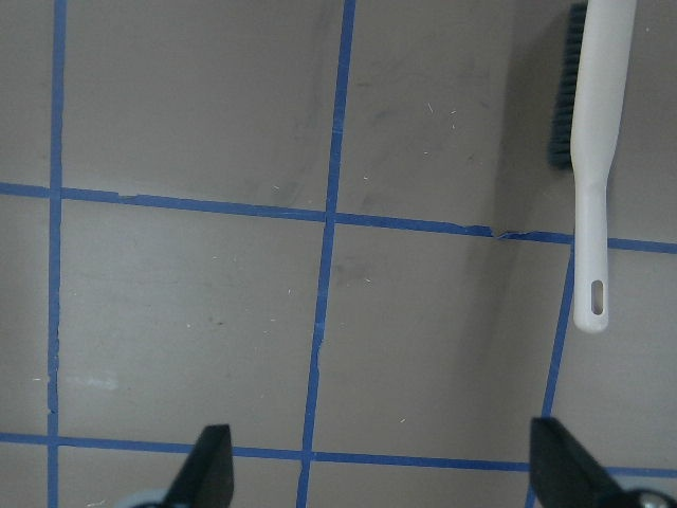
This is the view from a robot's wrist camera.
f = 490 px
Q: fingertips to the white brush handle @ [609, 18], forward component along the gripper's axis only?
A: About 24.6 cm
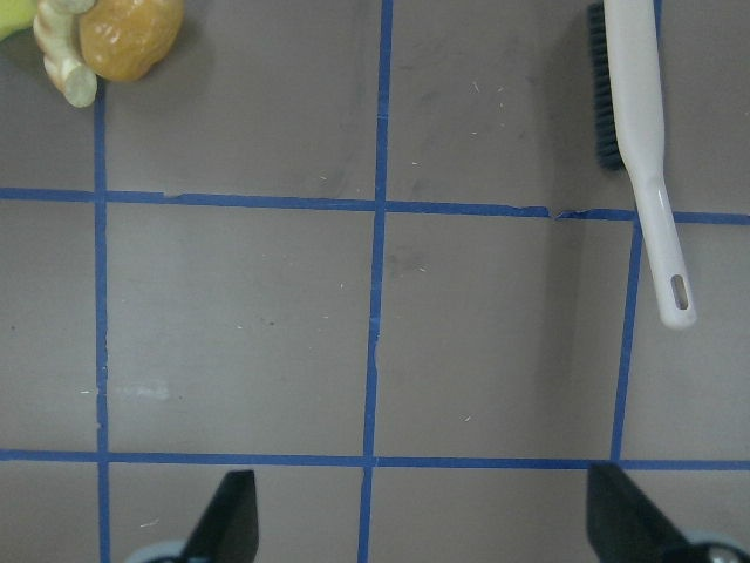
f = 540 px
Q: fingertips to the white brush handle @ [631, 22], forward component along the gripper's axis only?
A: About 29.0 cm
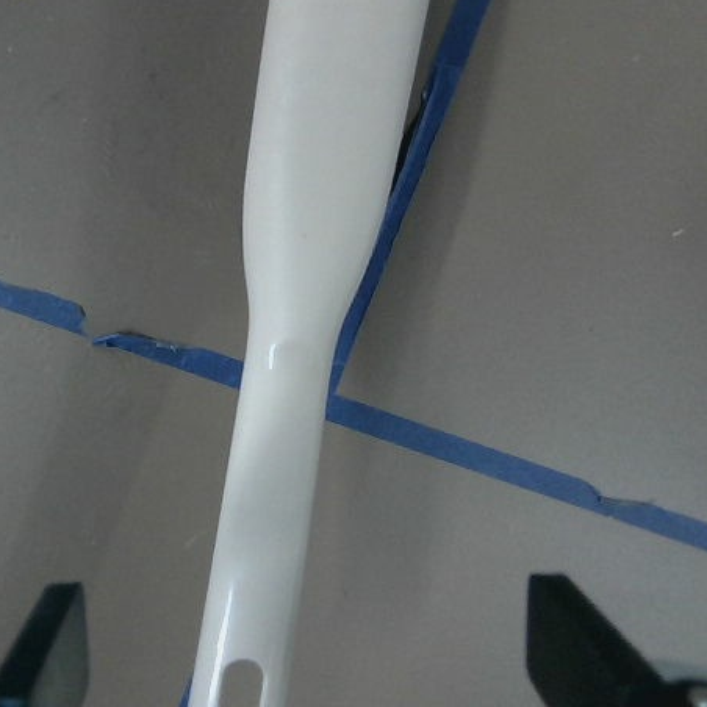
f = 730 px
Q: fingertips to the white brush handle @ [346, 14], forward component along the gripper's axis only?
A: About 2.7 cm
